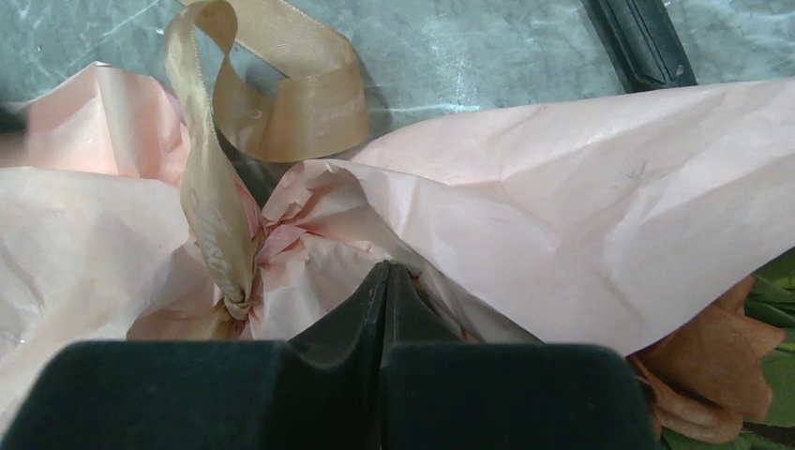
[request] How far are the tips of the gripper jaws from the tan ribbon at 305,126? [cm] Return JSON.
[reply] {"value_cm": 6.3}
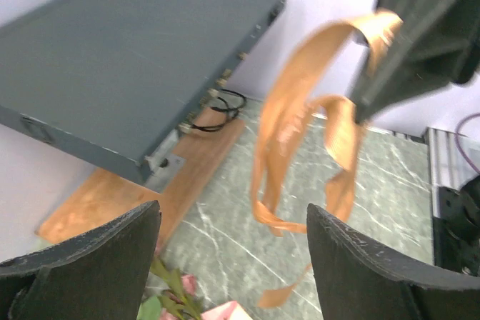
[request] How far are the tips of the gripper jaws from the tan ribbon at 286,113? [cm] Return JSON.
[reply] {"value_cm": 6.5}
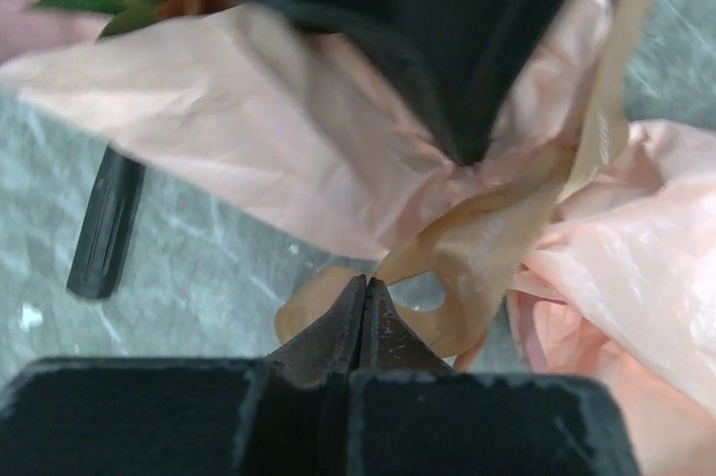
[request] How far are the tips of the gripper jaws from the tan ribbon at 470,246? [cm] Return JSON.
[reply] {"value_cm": 3.7}
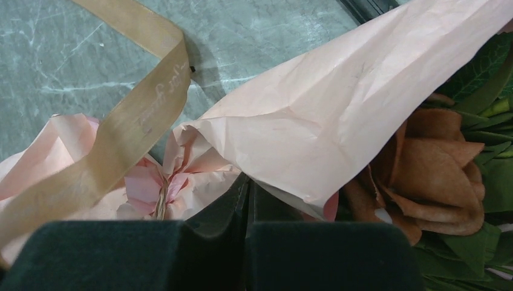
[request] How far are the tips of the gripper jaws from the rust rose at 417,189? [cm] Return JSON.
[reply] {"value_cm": 8.2}
